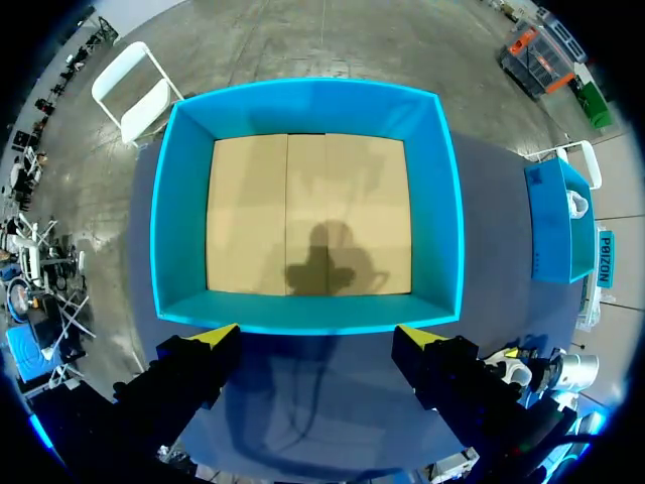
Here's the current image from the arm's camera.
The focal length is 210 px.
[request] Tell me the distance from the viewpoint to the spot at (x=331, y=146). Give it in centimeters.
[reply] Estimated at 33.8 centimeters.
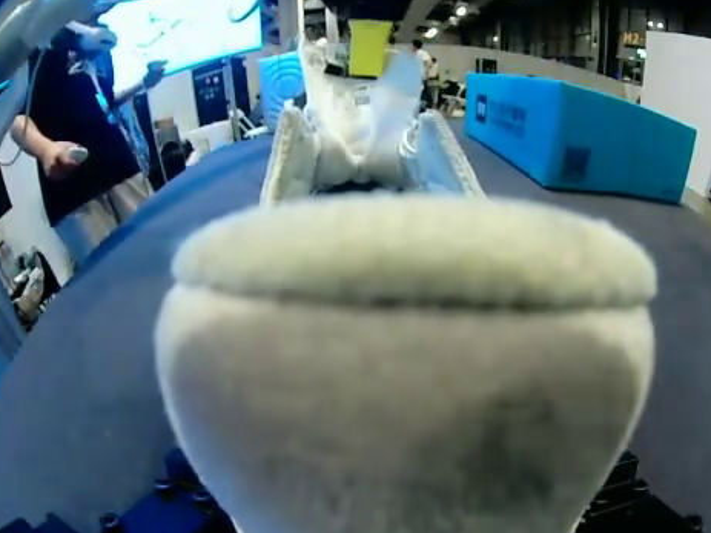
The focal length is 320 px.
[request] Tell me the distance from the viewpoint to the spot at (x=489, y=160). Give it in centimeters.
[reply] Estimated at 45.1 centimeters.
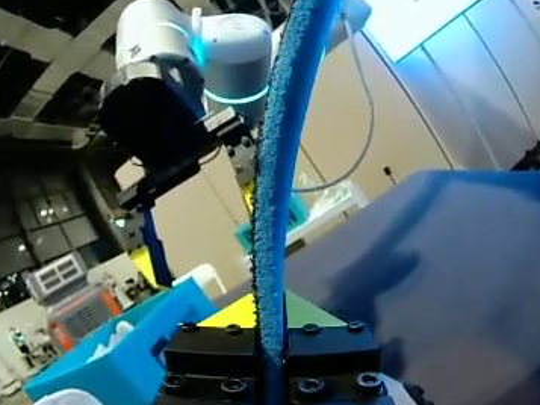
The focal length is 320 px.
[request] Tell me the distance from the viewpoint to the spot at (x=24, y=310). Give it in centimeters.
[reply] Estimated at 549.0 centimeters.
